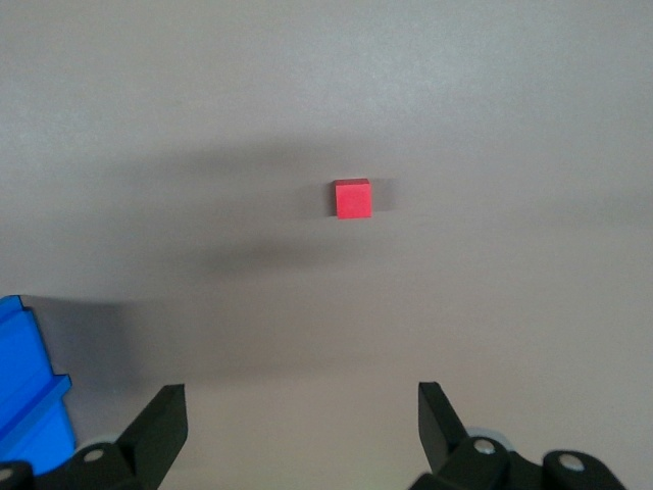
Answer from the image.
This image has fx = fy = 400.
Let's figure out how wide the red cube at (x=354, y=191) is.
1.4 inches
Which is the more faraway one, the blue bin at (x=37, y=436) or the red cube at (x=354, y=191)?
the blue bin
